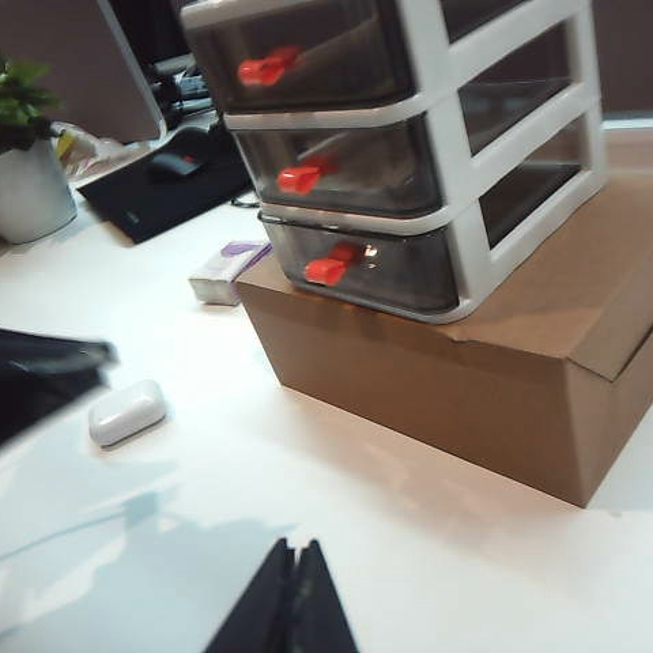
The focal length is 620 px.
the drawer located at column 369, row 268 horizontal offset from tool tip	Right by 0.4 in.
gripper approach offset of the drawer located at column 369, row 268	8.7 in.
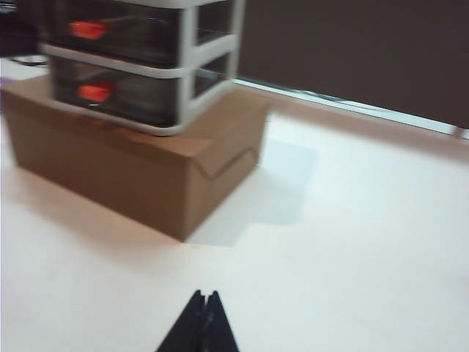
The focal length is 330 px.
the red handle located at column 93, row 29 horizontal offset from tool tip	Left by 4.3 in.
gripper approach offset of the red handle located at column 93, row 29	8.6 in.
